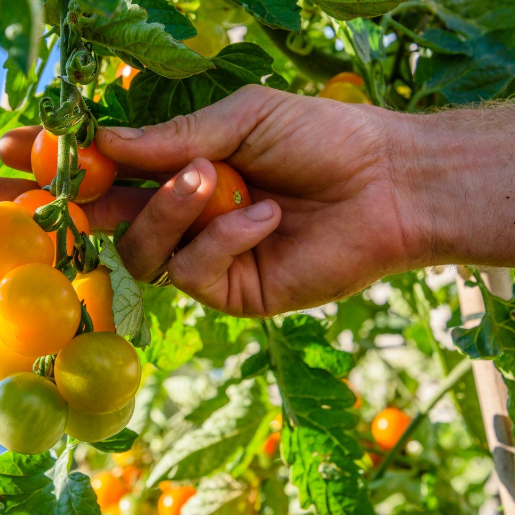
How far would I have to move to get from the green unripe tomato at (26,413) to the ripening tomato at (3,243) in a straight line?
63 mm
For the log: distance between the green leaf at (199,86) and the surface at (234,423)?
241 mm
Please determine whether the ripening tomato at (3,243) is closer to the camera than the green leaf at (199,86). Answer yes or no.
yes
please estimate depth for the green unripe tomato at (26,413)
318 mm
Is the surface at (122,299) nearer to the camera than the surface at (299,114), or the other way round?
the surface at (122,299)
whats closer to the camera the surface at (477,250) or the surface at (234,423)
the surface at (477,250)
